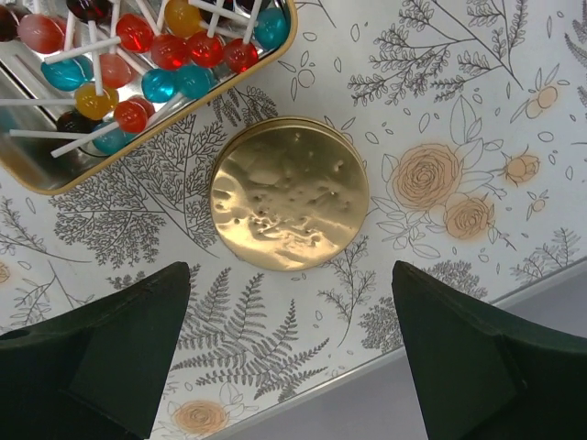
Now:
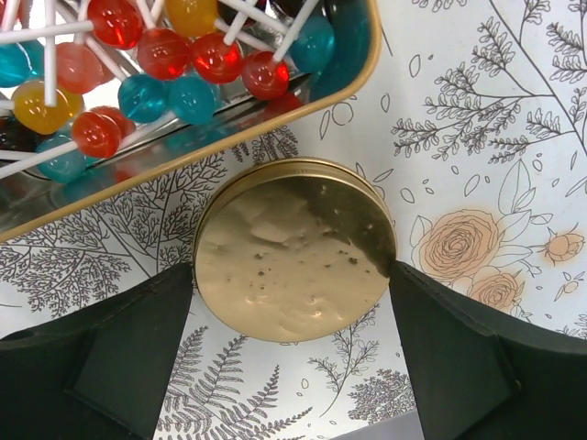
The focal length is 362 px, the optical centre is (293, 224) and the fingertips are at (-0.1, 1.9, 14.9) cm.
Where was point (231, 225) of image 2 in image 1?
[232, 174]
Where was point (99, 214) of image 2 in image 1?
[139, 181]
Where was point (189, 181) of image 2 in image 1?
[200, 147]
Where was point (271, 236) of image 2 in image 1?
[264, 180]
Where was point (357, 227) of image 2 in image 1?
[330, 165]
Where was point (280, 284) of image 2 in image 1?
[278, 221]
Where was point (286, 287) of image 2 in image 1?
[284, 222]
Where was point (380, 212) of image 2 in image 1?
[346, 150]
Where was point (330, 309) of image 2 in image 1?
[323, 238]
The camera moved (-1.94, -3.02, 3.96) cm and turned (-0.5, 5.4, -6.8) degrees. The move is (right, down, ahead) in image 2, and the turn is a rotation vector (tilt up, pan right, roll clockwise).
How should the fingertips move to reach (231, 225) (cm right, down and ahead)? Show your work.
Same point in image 1: (232, 174)
Lens distortion: small
Corrected for the turn = (232, 174) rotated by (0.5, -5.4, 6.8) degrees = (203, 161)
Shift in y = 161 − 225 = -64 px
Pixels from centre = 161 − 224 = -63 px
Depth = (focal length × move down − pixels from centre × move ahead) ÷ shift = (362 × (-3.02) − (-63) × 3.96) ÷ (-64) = (-1093.24 − (-249.48)) ÷ (-64) = -843.76 ÷ (-64) = 13.2 cm
Right of the camera = (x − centre x) × depth ÷ focal length = (231 − 293) × 13.2 ÷ 362 = -2.3 cm
Down from the camera = (y − centre y) × depth ÷ focal length = (225 − 224) × 13.2 ÷ 362 = 0.0 cm
From the fingertips = (right, down, depth) − fingertips = (-2.3, 0.0, 13.2) − (-0.1, 1.9, 14.9) = (-2.2, -1.9, -1.7) cm
If I closed now, would that point be between the fingertips? no
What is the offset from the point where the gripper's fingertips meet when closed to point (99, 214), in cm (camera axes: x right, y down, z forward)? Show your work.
Same point in image 1: (139, 181)
Lens distortion: small
Corrected for the turn = (139, 181) rotated by (0.5, -5.4, 6.8) degrees = (104, 155)
Shift in y = 155 − 214 = -59 px
Pixels from centre = 155 − 224 = -69 px
Depth = (focal length × move down − pixels from centre × move ahead) ÷ shift = (362 × (-3.02) − (-69) × 3.96) ÷ (-59) = (-1093.24 − (-273.24)) ÷ (-59) = -820 ÷ (-59) = 13.9 cm
Right of the camera = (x − centre x) × depth ÷ focal length = (99 − 293) × 13.9 ÷ 362 = -7.4 cm
Down from the camera = (y − centre y) × depth ÷ focal length = (214 − 224) × 13.9 ÷ 362 = -0.4 cm
From the fingertips = (right, down, depth) − fingertips = (-7.4, -0.4, 13.9) − (-0.1, 1.9, 14.9) = (-7.3, -2.3, -1.0) cm
If I closed now, would that point be between the fingertips? no
